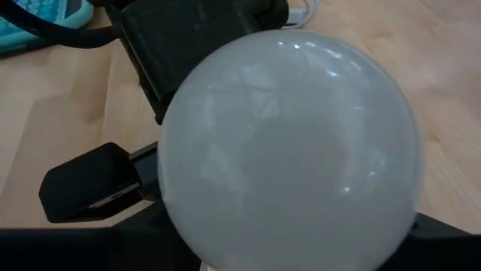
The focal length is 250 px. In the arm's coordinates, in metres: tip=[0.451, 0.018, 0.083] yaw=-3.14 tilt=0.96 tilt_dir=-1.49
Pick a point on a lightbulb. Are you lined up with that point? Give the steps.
Lightbulb: at (291, 147)
Going straight down, the gripper lands at: (265, 178)
Error right in the picture: about 0.006 m
Error up in the picture: about -0.015 m, after correcting for the viewing angle (in raw pixels, the point is above the landing spot)
Picture right, in the arm's axes = (cos(yaw), sin(yaw)) = (cos(-3.14), sin(-3.14)) = (-1.000, -0.002)
Picture up, in the arm's axes = (-sin(yaw), cos(yaw)) = (0.002, -1.000)
Move = error right * picture right + error up * picture up = 0.006 * (-1.000, -0.002) + (-0.015) * (0.002, -1.000) = (-0.006, 0.015) m
Target = tip + move = (0.451, 0.018) + (-0.006, 0.015) = (0.445, 0.033) m
Distance to move = sqrt((-0.006)^2 + 0.015^2) = 0.016 m
Lined up (within 0.02 m)? 0.016 < 0.02, so yes
